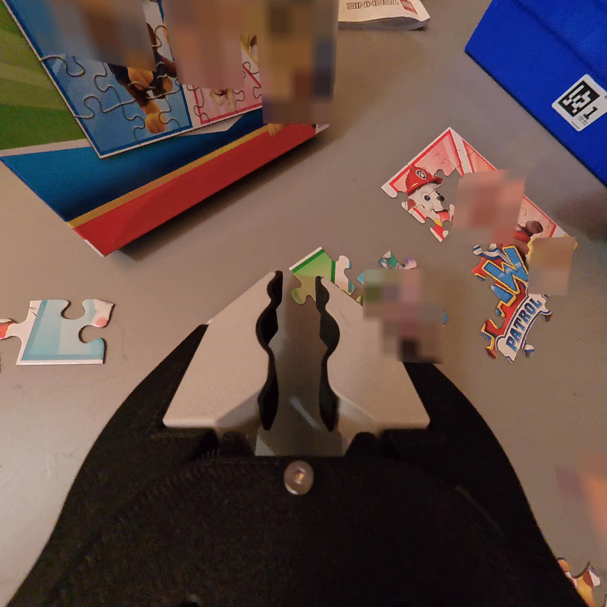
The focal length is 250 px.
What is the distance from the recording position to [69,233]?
0.489 ft

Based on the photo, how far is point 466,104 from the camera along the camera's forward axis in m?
0.27

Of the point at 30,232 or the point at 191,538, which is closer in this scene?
the point at 191,538

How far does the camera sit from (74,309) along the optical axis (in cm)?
13.9

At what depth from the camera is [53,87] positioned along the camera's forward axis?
3.54 inches

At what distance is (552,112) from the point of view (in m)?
0.27

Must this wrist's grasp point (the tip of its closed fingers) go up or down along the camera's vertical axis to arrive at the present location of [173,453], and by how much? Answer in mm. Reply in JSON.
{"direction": "down", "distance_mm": 48}

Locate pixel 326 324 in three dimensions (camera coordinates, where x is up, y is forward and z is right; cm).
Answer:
(-0.9, 10.5, 0.9)

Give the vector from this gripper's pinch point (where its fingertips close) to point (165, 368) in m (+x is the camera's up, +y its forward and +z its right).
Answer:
(-0.034, -0.074, -0.042)

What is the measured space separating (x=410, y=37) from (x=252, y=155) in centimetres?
27.2

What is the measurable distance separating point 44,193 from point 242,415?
123 millimetres

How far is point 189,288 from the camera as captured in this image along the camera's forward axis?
156 mm

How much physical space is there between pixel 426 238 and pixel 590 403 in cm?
17.6

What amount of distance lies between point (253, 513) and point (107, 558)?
0.90 inches

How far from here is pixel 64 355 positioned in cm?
13.2

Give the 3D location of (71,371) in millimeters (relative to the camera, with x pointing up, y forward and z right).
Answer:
(-35, 131, -119)

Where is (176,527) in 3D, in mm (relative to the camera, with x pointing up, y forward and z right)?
(-38, 44, -22)

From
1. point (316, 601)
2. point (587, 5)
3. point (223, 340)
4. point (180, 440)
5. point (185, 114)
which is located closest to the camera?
point (316, 601)

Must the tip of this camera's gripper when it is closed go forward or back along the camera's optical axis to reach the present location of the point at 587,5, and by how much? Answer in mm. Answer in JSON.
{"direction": "forward", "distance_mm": 62}

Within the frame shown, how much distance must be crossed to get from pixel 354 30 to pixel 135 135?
0.28m

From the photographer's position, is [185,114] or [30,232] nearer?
[185,114]

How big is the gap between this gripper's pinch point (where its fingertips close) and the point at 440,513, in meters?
0.12

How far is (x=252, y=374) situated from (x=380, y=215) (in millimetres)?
173

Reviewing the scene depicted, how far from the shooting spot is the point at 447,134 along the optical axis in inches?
9.69

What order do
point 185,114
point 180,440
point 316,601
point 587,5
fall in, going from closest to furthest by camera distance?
point 316,601
point 180,440
point 185,114
point 587,5

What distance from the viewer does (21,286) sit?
0.447 ft

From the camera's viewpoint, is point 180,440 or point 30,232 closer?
point 180,440
